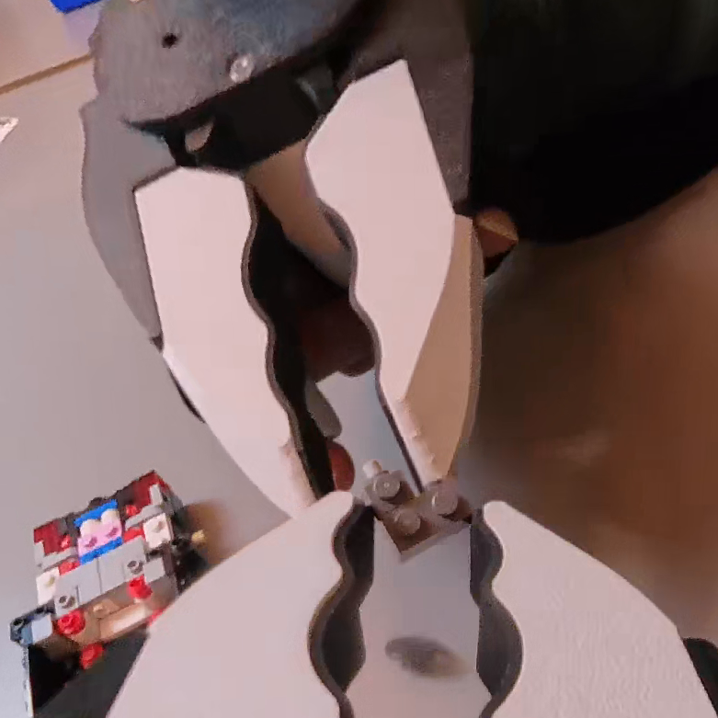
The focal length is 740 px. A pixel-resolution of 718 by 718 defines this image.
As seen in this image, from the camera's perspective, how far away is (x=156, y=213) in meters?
0.19

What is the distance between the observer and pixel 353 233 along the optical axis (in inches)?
6.52

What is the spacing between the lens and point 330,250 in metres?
0.20

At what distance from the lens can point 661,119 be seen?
33.2cm

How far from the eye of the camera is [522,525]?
0.11 metres

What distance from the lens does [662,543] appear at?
20.3 centimetres

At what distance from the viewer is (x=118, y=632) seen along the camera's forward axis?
229 millimetres

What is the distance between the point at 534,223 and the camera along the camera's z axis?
0.32 meters
